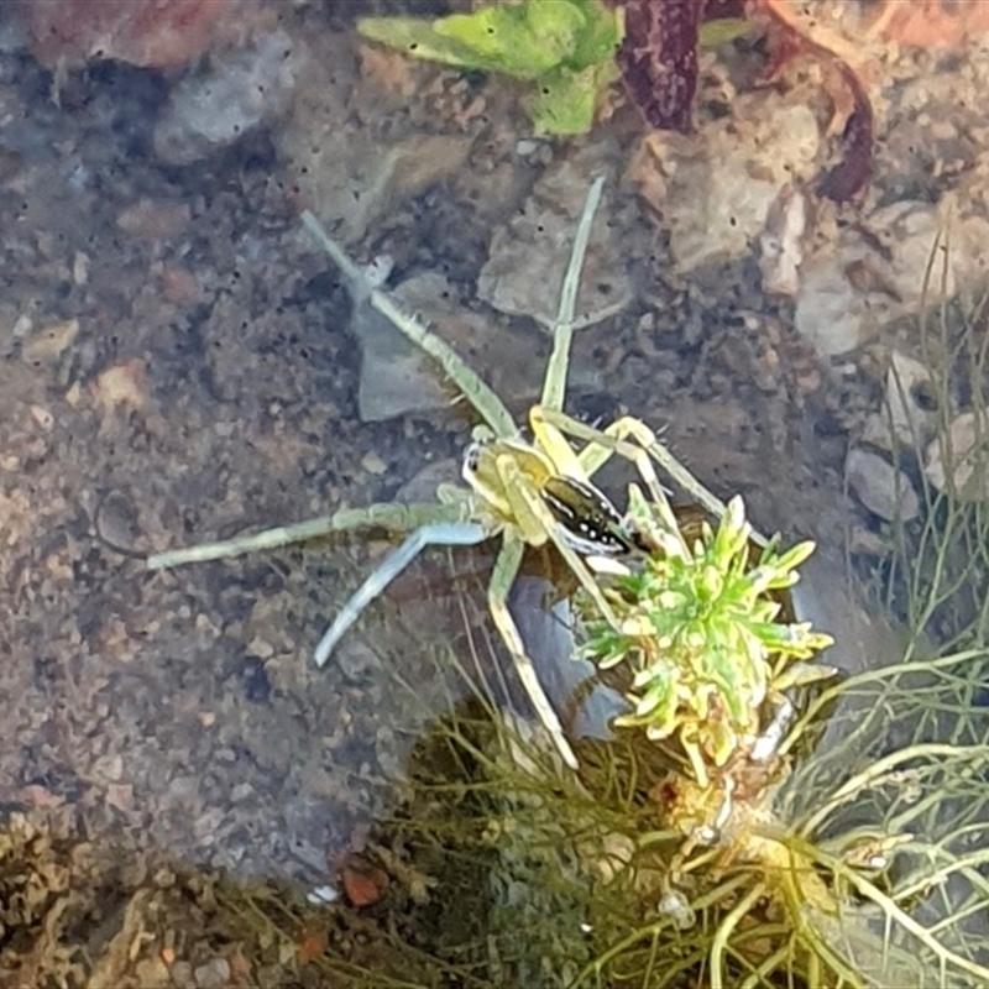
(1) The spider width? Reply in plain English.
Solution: Looks like 0.03 meters.
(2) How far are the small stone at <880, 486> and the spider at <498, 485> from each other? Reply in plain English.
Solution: About 0.02 meters, straight-line.
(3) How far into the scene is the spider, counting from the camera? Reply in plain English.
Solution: Roughly 0.13 meters from the viewpoint.
